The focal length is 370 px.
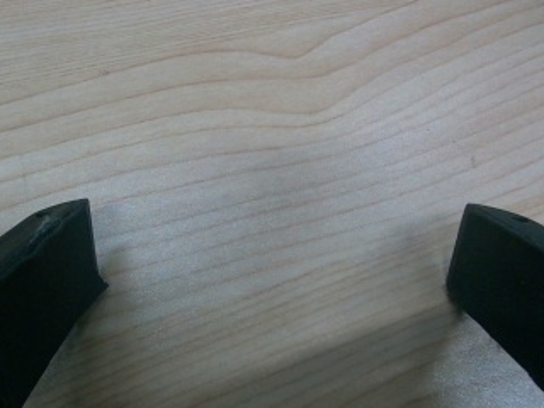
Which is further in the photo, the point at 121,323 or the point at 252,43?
the point at 252,43

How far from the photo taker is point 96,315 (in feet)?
0.292

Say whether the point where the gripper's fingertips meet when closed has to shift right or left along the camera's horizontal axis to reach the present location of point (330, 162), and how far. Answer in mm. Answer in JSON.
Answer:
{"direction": "right", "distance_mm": 18}

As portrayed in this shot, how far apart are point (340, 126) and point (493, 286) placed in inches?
2.48

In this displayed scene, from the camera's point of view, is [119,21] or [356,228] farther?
[119,21]

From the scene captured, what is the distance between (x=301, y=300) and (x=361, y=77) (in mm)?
79

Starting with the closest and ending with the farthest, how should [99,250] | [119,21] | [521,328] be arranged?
[521,328]
[99,250]
[119,21]

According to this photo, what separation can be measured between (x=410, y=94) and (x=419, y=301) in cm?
6.9

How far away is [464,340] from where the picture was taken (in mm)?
96

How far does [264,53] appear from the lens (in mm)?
130

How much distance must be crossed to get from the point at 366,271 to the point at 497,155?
0.059 m

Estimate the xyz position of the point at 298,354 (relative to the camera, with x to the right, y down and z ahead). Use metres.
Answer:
(0.006, 0.037, 0.091)

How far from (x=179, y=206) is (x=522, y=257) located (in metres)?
0.079

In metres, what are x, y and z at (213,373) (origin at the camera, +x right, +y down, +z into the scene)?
(-0.014, 0.040, 0.087)

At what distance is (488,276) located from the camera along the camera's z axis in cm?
7.9

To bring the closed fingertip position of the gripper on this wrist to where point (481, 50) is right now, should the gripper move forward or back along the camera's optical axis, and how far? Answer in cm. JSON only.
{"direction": "forward", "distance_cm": 2.7}

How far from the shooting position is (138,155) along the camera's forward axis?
0.109 m

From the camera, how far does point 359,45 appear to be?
13.6 cm

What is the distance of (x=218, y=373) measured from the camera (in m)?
0.087

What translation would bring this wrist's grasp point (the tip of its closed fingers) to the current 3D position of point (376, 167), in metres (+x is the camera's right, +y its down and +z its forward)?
(0.032, -0.018, 0.002)

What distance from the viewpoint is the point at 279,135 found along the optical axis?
0.382 feet

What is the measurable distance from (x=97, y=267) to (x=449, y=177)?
0.105 meters

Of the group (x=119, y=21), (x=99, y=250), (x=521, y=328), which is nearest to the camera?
(x=521, y=328)

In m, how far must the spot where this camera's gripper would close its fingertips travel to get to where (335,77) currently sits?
0.057

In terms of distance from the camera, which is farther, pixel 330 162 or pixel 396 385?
pixel 330 162

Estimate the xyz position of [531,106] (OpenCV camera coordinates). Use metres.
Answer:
(0.085, -0.032, 0.130)

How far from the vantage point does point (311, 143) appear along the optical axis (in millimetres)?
116
